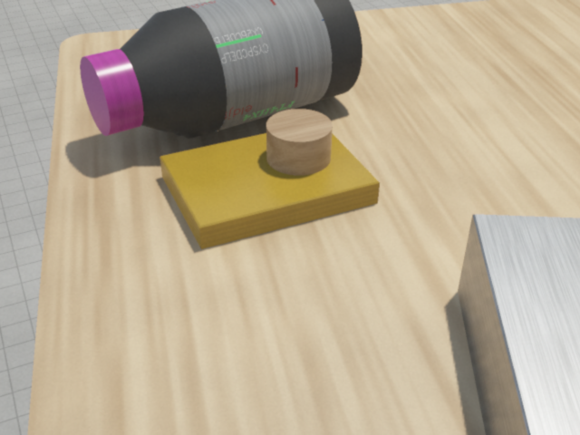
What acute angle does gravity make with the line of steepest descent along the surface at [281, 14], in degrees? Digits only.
58
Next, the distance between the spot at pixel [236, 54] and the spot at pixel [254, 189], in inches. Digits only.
2.1
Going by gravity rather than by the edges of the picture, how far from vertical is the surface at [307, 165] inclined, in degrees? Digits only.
0
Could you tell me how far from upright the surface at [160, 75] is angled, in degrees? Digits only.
27
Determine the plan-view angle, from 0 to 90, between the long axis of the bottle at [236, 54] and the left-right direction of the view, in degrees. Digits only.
32
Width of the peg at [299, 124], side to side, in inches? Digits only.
0.9
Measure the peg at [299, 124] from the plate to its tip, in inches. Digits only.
0.5
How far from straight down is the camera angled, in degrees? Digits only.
53
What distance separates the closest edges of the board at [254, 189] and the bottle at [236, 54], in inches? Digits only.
0.3
